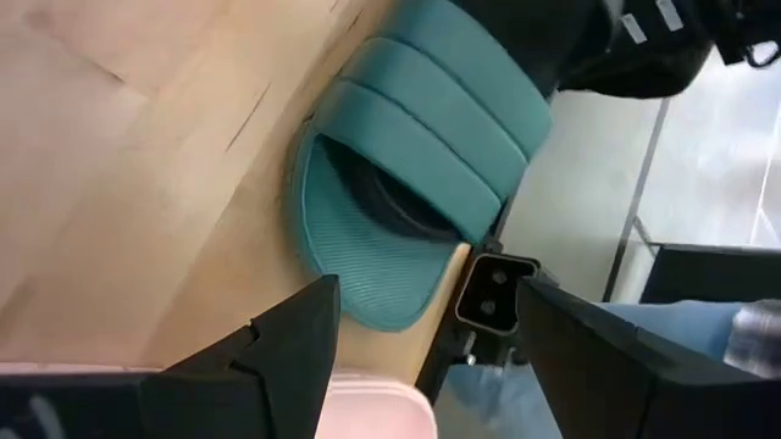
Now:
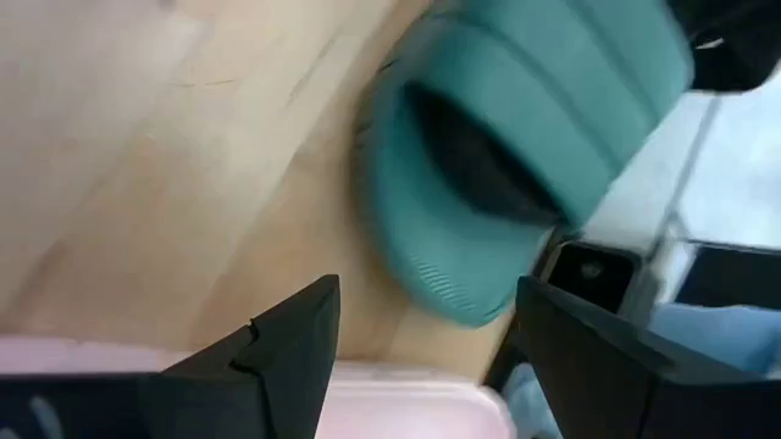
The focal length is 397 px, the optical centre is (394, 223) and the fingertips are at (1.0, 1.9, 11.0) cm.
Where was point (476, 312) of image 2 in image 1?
[397, 319]
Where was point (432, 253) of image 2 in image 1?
[354, 270]
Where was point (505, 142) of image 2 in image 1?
[401, 179]
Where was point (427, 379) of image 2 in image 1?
[363, 380]
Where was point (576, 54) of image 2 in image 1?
[453, 108]
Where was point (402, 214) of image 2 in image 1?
[325, 239]
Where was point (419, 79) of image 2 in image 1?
[327, 132]
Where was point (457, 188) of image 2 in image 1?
[372, 216]
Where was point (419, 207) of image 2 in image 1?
[341, 234]
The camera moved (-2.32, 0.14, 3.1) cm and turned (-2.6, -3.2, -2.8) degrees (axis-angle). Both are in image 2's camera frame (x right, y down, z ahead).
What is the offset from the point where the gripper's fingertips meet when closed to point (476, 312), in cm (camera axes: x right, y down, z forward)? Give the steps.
In image 1: (397, 319)
Lens distortion: small
With the camera's turn undone = (397, 319) rotated by (2.6, 3.2, 2.8) degrees = (415, 301)
Disparity in x = 415 - 476 = -61 px
Pixels from centre = 415 - 394 = 21 px
Depth = (focal length × move right - pixels from centre × move ahead) / disparity = (397 × (-2.32) - 21 × 3.1) / (-61) = (-921.04 - 65.1) / (-61) = -986.14 / (-61) = 16.2 cm
Right of the camera = (x - centre x) × depth / focal length = (476 - 394) × 16.2 / 397 = 3.3 cm
Down from the camera = (y - centre y) × depth / focal length = (312 - 223) × 16.2 / 397 = 3.6 cm
Offset = (right, down, depth) - fingertips = (3.3, 3.6, 16.2) - (1.0, 1.9, 11.0) = (2.3, 1.7, 5.2) cm
If I closed now, would that point be between the fingertips? no
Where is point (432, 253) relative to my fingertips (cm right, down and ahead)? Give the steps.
In image 1: (354, 270)
Lens distortion: small
With the camera's turn undone = (354, 270) rotated by (2.6, 3.2, 2.8) degrees = (375, 250)
Disparity in x = 375 - 432 = -57 px
Pixels from centre = 375 - 394 = -19 px
Depth = (focal length × move right - pixels from centre × move ahead) / disparity = (397 × (-2.32) - (-19) × 3.1) / (-57) = (-921.04 - (-58.9)) / (-57) = -862.14 / (-57) = 15.1 cm
Right of the camera = (x - centre x) × depth / focal length = (432 - 394) × 15.1 / 397 = 1.4 cm
Down from the camera = (y - centre y) × depth / focal length = (253 - 223) × 15.1 / 397 = 1.1 cm
Offset = (right, down, depth) - fingertips = (1.4, 1.1, 15.1) - (1.0, 1.9, 11.0) = (0.4, -0.8, 4.1) cm
If I closed now, would that point be between the fingertips? no
